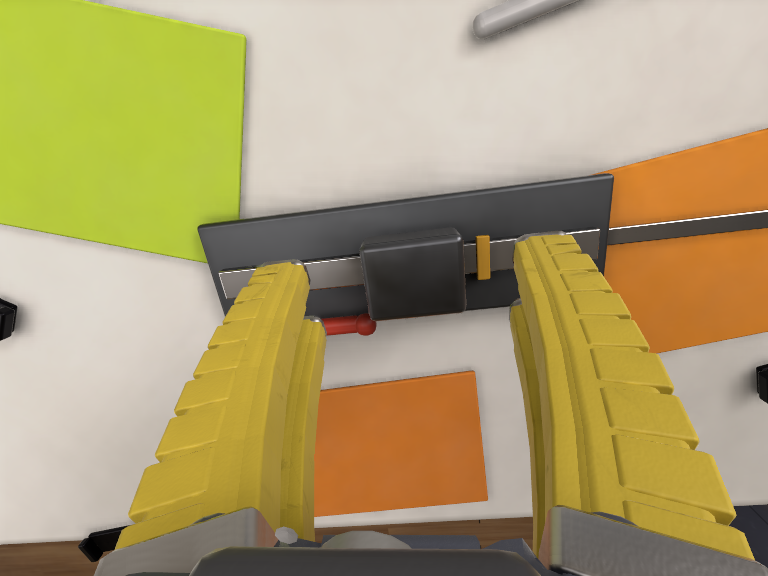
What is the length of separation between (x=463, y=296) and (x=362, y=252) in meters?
0.061

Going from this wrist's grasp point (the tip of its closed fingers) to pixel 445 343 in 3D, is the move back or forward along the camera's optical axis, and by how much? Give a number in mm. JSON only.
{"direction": "forward", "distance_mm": 111}

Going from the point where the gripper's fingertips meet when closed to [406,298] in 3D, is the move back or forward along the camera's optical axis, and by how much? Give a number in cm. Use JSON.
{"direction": "forward", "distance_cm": 4.4}

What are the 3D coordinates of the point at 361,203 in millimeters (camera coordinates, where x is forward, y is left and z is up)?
(224, 15, 55)

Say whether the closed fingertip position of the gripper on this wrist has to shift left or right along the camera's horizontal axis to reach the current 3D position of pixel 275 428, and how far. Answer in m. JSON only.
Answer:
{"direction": "left", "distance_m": 0.037}

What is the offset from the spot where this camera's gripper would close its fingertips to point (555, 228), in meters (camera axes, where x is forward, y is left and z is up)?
(0.065, -0.095, 0.041)

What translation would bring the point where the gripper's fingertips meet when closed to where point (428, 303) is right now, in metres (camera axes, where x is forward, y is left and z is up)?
(0.044, -0.014, -0.005)

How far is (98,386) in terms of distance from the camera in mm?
283

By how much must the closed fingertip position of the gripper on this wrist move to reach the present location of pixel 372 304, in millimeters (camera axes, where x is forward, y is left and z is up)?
(46, 18, -6)

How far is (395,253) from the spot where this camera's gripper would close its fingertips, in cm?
4.1

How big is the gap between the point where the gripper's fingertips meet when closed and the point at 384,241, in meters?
0.049

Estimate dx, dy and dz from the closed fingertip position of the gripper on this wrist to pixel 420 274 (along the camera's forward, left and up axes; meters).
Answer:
(0.038, -0.008, 0.011)

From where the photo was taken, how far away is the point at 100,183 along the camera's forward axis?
0.725ft

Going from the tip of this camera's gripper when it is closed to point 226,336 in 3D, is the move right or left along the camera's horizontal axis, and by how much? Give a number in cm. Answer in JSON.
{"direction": "left", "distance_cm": 5.9}

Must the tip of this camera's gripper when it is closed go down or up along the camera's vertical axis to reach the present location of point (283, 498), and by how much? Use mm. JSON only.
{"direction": "down", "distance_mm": 52}

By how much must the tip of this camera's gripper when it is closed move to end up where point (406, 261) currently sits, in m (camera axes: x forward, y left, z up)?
(0.036, -0.001, 0.018)

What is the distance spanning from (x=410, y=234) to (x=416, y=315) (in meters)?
0.046

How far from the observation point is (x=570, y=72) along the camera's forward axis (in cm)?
19.4

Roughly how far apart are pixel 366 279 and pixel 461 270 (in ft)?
0.169

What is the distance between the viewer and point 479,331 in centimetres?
25.3
